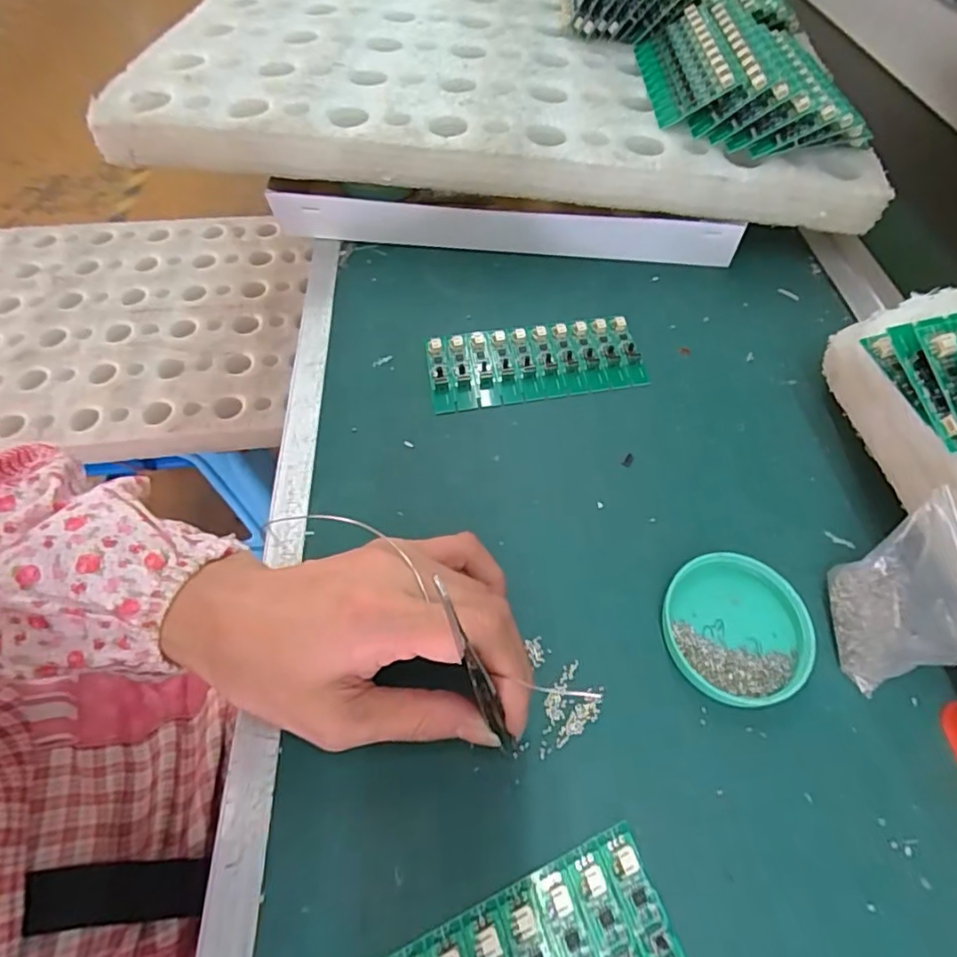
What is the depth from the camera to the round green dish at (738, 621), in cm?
26.9
